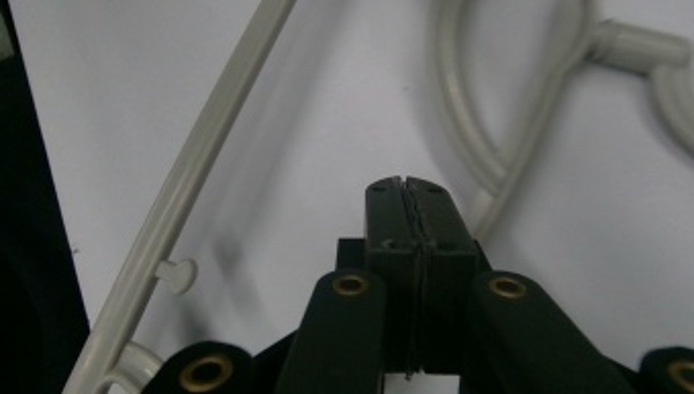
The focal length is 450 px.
1. Estimate how far from the lens the point at 150,372 is.
0.119 m
2. how far is it the point at 150,372 to the point at 262,329
0.032 m
3. How far does the camera sit from the point at 98,258?
0.153 m
4. How far away from the viewer does the point at 301,274 sit?
0.140 m
5. Find the distance between the point at 509,39 and the camera.
0.152 m
6. So how far away from us is the point at 356,184 in this picture?
0.146 m
7. Checking: how far is the point at 301,274 from the point at 356,184?
0.034 m
8. How far away from the viewer does the point at 262,329 sit?
0.137 m
